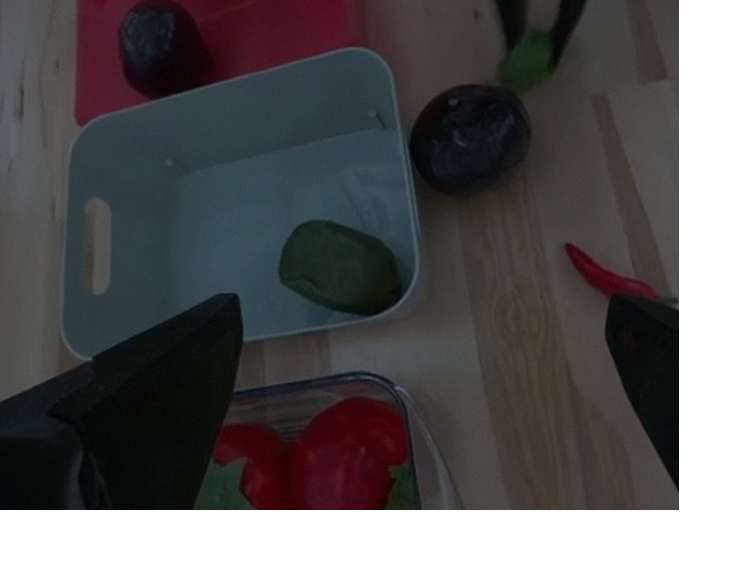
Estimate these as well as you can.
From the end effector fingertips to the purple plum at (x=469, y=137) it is one hundred seventy-five millimetres.
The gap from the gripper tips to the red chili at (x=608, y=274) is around two hundred three millimetres.
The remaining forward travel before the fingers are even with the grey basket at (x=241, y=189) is two hundred forty-nine millimetres.
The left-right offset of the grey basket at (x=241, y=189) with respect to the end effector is one hundred two millimetres to the left.
